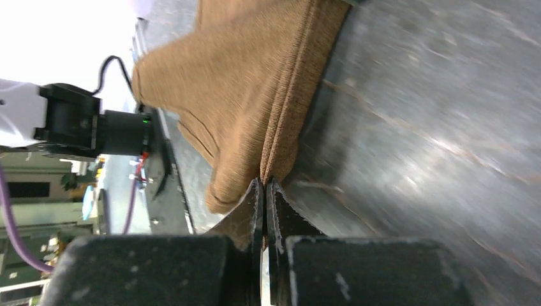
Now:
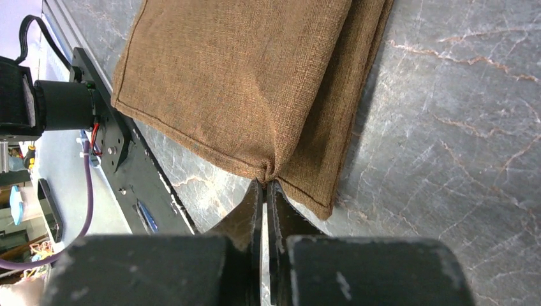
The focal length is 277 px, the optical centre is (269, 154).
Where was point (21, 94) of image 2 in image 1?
[90, 122]
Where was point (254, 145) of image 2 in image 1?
hidden
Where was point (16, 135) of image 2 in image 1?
[78, 155]
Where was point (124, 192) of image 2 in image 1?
[155, 222]
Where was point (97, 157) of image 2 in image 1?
[143, 182]
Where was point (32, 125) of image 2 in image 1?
[92, 148]
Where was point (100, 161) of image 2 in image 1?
[144, 186]
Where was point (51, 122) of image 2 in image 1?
[109, 147]
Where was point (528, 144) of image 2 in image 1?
out of view
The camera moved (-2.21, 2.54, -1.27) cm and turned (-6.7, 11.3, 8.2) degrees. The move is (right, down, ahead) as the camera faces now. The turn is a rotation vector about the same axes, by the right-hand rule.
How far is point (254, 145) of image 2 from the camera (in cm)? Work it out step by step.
Match in image 1: hidden, so can't triangulate
Estimated depth ≈ 17.8 cm
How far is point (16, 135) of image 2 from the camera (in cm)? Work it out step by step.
Match in image 1: (78, 155)
Lens distortion: small
Without the rotation = (78, 155) rotated by (6.7, -11.3, -8.2) degrees = (-17, 156)
Parallax in x = -17 - 16 = -33 px
Pixels from centre = -17 - 269 = -286 px
Depth = (focal length · move right - pixels from centre · move ahead) / parallax = (277 · (-2.21) - (-286) · (-1.27)) / (-33) = (-612.17 - 363.22) / (-33) = -975.39 / (-33) = 29.6 cm
